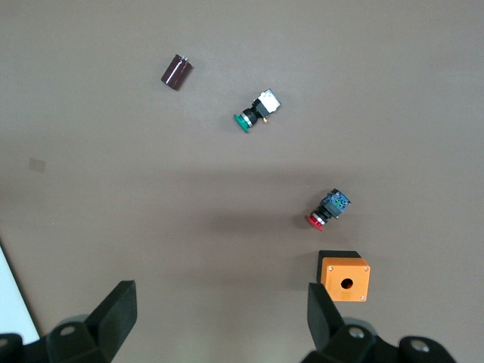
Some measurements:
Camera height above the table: 53.6cm
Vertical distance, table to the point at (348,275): 5.8cm
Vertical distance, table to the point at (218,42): 0.0cm
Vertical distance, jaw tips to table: 38.9cm
